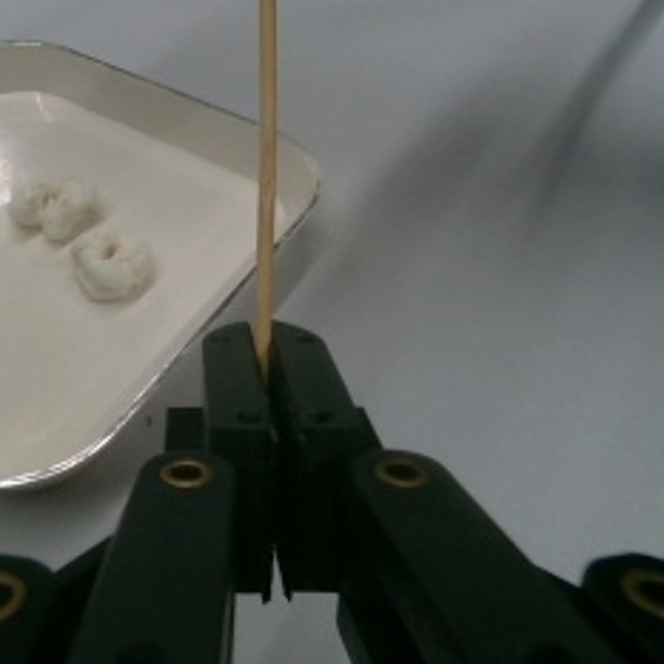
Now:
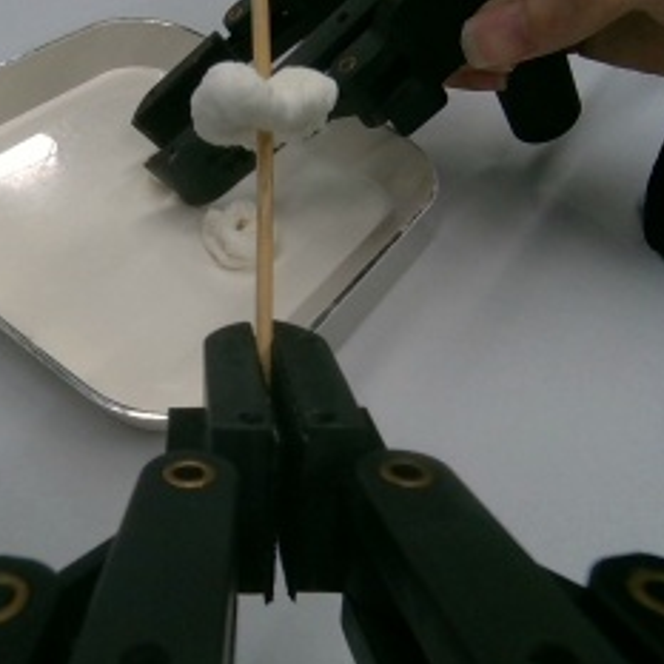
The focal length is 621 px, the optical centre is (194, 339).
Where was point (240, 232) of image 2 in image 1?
[110, 260]
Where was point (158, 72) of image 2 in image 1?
[36, 96]
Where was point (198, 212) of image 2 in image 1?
[67, 243]
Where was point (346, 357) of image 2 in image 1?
hidden
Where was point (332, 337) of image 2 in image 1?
hidden
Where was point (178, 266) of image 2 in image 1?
[46, 304]
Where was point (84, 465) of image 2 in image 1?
out of view
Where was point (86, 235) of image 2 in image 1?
out of view
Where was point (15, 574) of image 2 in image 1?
on the gripper
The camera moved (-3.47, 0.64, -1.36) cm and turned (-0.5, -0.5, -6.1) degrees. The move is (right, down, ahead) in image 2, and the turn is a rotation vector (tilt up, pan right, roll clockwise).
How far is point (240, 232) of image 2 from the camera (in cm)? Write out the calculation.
Match in image 1: (110, 260)
Lens distortion: small
With the camera's turn undone = (110, 260) rotated by (0.5, 0.5, 6.1) degrees = (125, 246)
Shift in x = 125 - 240 = -115 px
Pixels from centre = 125 - 194 = -69 px
Depth = (focal length × move right - pixels from centre × move ahead) / shift = (621 × (-3.47) - (-69) × (-1.36)) / (-115) = (-2154.87 - 93.84) / (-115) = -2248.71 / (-115) = 19.6 cm
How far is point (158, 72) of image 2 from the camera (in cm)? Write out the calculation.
Match in image 1: (36, 96)
Lens distortion: small
With the camera's turn undone = (36, 96) rotated by (0.5, 0.5, 6.1) degrees = (68, 75)
Shift in x = 68 - 158 = -90 px
Pixels from centre = 68 - 194 = -126 px
Depth = (focal length × move right - pixels from centre × move ahead) / shift = (621 × (-3.47) - (-126) × (-1.36)) / (-90) = (-2154.87 - 171.36) / (-90) = -2326.23 / (-90) = 25.8 cm
